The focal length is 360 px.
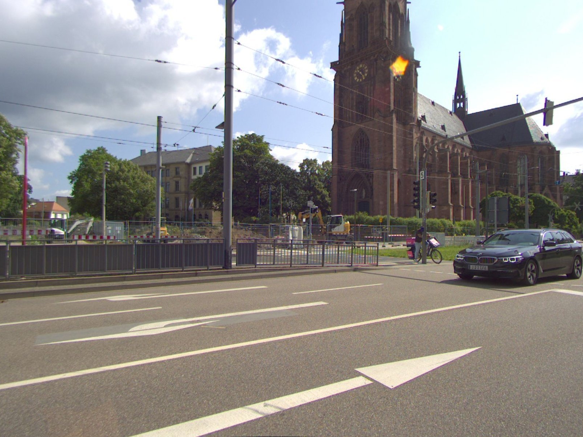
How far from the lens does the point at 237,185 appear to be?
62.7 m

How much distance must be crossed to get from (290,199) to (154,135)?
1610 inches

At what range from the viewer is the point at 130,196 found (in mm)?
71002

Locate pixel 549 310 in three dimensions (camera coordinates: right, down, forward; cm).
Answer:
(440, 151, 632)

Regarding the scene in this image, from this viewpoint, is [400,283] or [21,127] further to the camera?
[21,127]

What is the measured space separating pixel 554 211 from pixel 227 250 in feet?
241

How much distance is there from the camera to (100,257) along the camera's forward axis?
9.38 metres

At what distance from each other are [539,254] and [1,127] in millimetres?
70114

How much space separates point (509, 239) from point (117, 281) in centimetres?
1211

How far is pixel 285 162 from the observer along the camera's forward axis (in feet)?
203

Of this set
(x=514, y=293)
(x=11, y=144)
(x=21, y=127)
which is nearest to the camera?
(x=514, y=293)

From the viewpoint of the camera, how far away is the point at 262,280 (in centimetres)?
1030

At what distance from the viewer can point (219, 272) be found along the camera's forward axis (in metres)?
10.9

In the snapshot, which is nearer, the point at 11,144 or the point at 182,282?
the point at 182,282

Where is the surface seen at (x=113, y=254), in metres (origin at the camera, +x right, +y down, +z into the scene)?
(-4.84, 0.95, 9.54)

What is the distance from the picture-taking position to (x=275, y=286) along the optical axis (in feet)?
29.7

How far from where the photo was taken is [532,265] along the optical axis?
9872 millimetres

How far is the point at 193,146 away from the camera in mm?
21330

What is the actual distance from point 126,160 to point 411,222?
200 ft

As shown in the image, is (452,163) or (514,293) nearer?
(514,293)

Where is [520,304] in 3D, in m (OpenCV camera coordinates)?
(4.28, 1.54, 6.90)

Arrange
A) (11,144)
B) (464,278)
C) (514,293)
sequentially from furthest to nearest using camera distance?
(11,144) → (464,278) → (514,293)

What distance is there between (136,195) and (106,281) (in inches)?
2860
